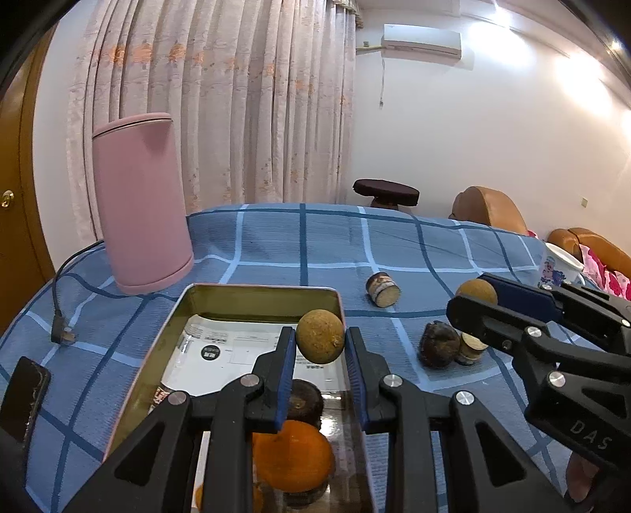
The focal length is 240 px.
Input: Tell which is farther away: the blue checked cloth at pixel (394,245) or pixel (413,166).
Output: pixel (413,166)
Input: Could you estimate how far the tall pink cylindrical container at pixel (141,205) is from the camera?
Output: approximately 22.4 centimetres
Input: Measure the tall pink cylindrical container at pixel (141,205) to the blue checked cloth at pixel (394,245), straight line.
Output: approximately 37.7 centimetres
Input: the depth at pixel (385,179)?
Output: approximately 240.8 centimetres
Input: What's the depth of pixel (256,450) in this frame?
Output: approximately 10.5 centimetres
